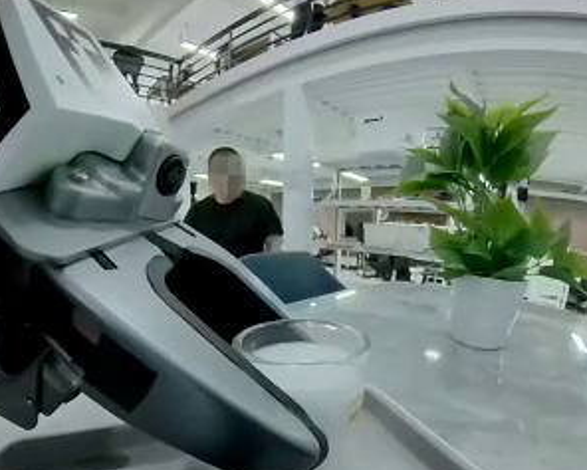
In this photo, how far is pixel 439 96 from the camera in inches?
127.55

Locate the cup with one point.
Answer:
(302, 361)

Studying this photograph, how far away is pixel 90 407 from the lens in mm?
199

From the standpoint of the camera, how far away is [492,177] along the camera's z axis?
0.998 feet

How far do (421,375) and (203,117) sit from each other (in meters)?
4.474

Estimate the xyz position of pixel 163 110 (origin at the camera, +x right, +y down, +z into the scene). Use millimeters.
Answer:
(-1931, -1979, 4567)

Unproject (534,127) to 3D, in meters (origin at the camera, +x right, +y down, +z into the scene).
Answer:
(0.235, -0.126, 0.265)

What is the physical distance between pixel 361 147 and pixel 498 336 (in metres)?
2.578

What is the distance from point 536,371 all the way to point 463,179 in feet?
0.801

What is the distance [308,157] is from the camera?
3177 mm

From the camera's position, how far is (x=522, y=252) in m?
0.318

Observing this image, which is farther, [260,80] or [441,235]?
[260,80]

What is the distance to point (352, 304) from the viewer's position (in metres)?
0.602

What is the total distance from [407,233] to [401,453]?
2.549 m

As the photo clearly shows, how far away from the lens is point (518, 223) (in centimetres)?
32.5

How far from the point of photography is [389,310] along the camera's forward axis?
0.550 metres

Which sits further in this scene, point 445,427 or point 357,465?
point 445,427

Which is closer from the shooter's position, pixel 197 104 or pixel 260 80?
pixel 260 80
